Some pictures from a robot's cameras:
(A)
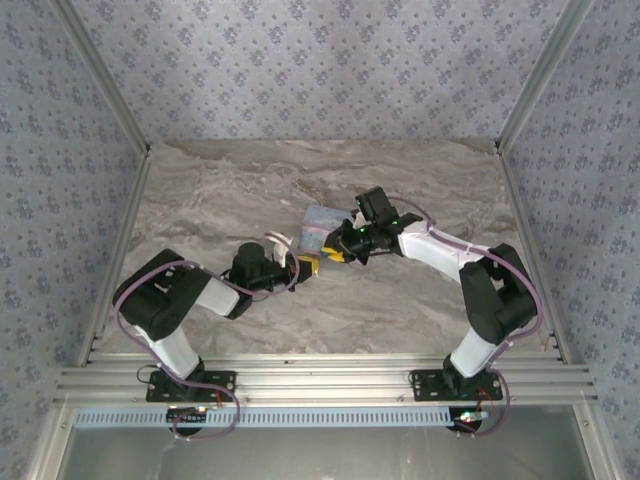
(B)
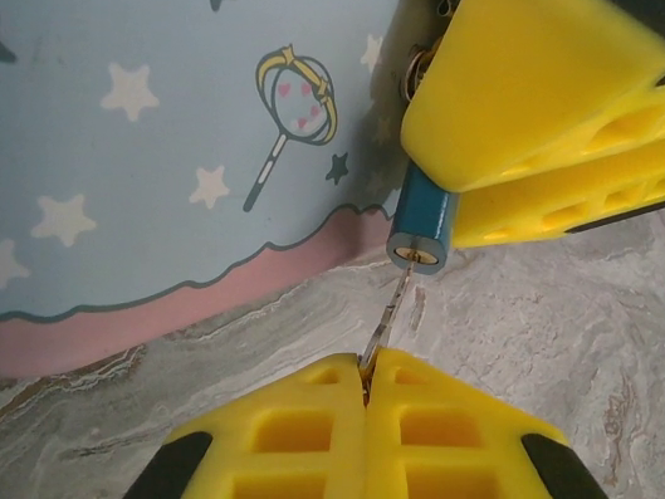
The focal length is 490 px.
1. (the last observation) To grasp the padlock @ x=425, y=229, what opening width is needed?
Width-wise, the padlock @ x=425, y=229 comes in at 1.0 centimetres.
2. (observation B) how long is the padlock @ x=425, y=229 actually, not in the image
Measured along its longest side, the padlock @ x=425, y=229 is about 1.6 centimetres.
